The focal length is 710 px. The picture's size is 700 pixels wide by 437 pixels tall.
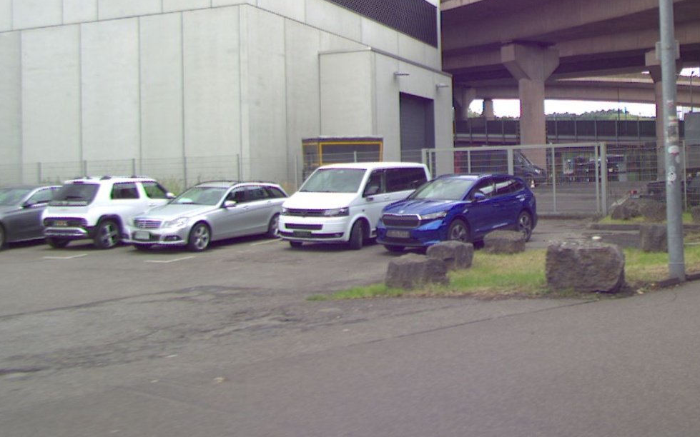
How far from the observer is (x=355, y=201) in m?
16.0

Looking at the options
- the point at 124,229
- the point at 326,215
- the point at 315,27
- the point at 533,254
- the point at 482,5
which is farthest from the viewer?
the point at 482,5

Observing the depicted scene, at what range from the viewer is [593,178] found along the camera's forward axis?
21.8 m

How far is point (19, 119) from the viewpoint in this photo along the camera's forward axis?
35.2 meters

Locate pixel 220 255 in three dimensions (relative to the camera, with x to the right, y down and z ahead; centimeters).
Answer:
(-262, 70, 1561)

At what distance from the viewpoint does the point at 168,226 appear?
16.2 m

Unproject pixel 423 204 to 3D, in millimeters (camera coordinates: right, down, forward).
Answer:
(1525, -265, 14535)

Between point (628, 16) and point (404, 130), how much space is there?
16112 millimetres

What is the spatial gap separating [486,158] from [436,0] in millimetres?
28134

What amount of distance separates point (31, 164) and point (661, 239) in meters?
30.0

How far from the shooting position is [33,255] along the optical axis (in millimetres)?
16457

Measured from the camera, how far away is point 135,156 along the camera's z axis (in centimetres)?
3224

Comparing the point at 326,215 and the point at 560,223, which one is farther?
the point at 560,223

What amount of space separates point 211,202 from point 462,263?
23.8 ft

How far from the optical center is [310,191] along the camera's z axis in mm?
16581

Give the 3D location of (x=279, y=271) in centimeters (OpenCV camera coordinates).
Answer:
(-118, 87, 1287)

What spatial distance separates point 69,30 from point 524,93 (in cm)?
3225

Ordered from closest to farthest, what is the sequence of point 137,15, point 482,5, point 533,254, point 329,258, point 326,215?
1. point 533,254
2. point 329,258
3. point 326,215
4. point 137,15
5. point 482,5

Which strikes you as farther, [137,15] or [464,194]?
[137,15]

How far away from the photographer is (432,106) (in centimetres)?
4054

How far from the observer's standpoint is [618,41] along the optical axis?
64885 mm

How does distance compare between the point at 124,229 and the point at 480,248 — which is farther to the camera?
the point at 124,229

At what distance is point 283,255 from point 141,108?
63.2 ft
